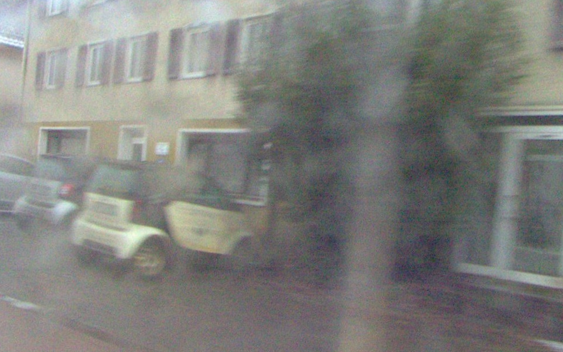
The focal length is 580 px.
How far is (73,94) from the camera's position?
18.5 metres

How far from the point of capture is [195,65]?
48.0 ft

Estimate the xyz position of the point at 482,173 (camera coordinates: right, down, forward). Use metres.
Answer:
(2.90, -0.04, 8.10)

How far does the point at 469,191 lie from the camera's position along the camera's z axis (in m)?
8.26

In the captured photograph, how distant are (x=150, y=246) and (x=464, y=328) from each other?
416 cm

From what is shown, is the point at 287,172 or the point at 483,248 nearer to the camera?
the point at 287,172

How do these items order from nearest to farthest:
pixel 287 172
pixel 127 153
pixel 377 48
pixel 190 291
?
1. pixel 377 48
2. pixel 190 291
3. pixel 287 172
4. pixel 127 153

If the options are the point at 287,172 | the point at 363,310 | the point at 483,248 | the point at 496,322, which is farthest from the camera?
the point at 483,248

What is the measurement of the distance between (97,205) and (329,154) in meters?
3.30

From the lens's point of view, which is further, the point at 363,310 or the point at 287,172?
the point at 287,172

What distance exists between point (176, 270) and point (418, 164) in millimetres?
3945

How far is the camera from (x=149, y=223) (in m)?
7.76

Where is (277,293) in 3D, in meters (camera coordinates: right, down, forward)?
(-0.05, 1.58, 8.00)

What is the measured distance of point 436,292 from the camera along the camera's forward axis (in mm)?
7622

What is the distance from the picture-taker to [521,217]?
820cm

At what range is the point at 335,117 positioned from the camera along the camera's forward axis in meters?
8.08

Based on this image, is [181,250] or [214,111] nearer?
[181,250]

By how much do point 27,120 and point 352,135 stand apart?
16445mm

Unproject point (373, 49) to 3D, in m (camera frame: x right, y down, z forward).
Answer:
(0.50, -0.65, 3.11)

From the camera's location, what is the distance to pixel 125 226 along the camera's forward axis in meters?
7.79

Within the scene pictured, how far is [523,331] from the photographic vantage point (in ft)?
20.9

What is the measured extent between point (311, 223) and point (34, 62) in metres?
16.1

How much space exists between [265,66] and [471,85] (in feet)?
9.37
